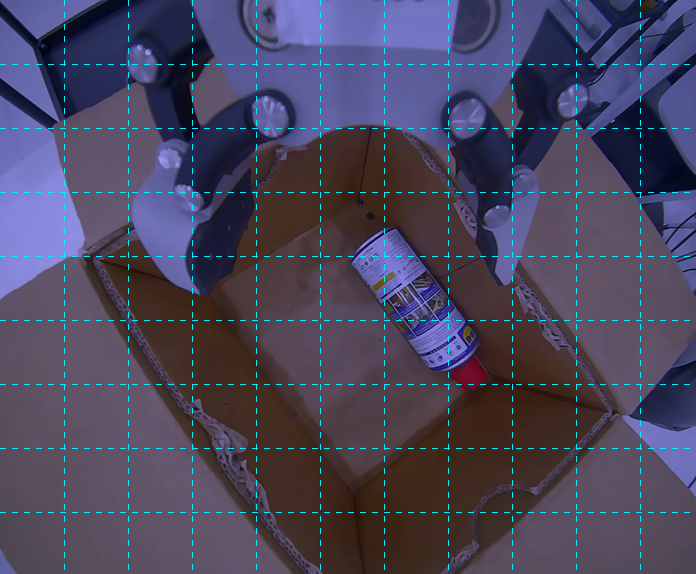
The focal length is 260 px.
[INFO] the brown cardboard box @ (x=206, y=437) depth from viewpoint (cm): 15.1
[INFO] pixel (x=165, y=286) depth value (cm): 21.6
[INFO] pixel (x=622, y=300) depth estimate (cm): 18.1
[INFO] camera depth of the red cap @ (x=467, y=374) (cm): 27.5
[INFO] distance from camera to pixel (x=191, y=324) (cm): 21.8
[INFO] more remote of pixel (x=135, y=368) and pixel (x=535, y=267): pixel (x=535, y=267)
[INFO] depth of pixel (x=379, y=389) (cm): 31.1
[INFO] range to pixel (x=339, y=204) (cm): 31.8
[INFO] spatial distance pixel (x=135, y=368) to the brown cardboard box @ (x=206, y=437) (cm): 5.9
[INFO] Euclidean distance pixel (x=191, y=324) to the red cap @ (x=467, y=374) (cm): 27.3
